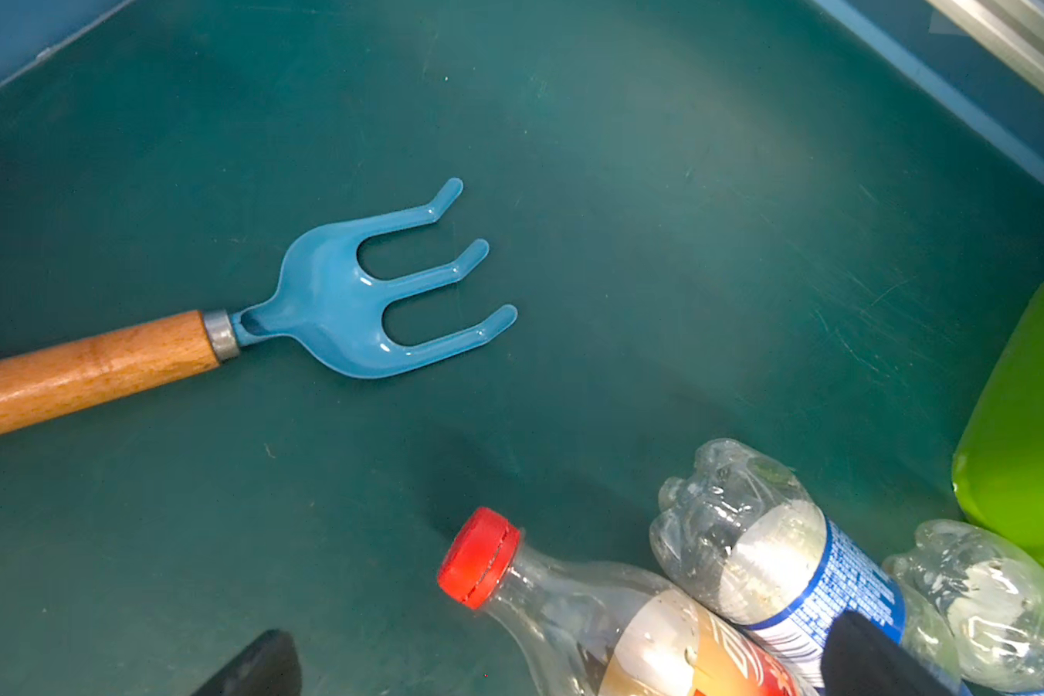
### To switch this shot from landscape to portrait, suppose you rotate it a quarter turn to the left, counterclockwise. Would the red-capped bottle located at [662, 689] then sit above or below the orange cap located at [487, 544]?
above

### If this photo were flipped left-to-right, would the orange cap located at [487, 544] be to the left or right of the red-capped bottle located at [662, 689]?
right

